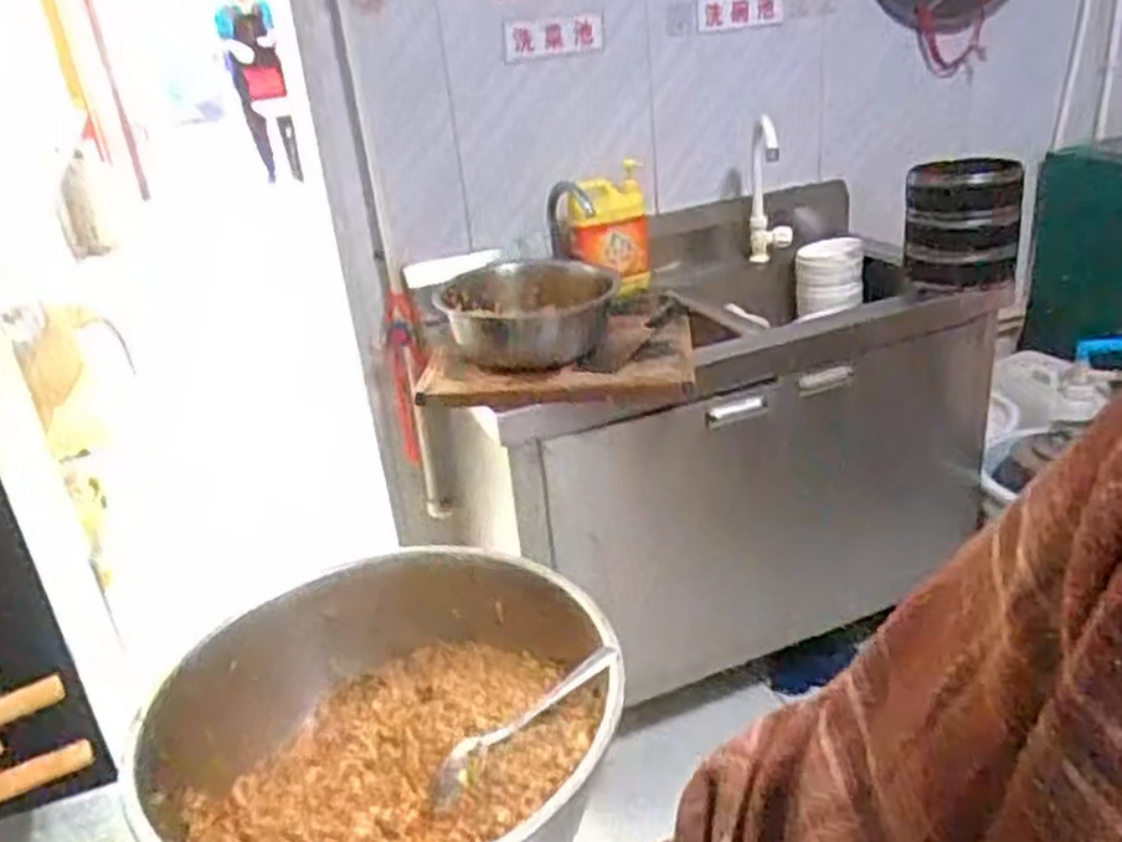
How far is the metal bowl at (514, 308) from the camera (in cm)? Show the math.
Edge pixels: (432, 296), (616, 296)
Actual span across the line of sight ≈ 28.6 cm
Span in the image = 616 - 432 = 184 px
Focal length ≈ 930 px
Depth = focal length × actual span / span in the image = 930 × 28.6 / 184 = 144.6 cm
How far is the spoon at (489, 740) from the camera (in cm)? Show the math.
Edge pixels: (431, 799), (611, 646)
Actual span across the line of sight ≈ 17.3 cm
Span in the image = √((611 - 431)² + (799 - 646)²) = 236 px
Depth = focal length × actual span / span in the image = 930 × 17.3 / 236 = 68.2 cm
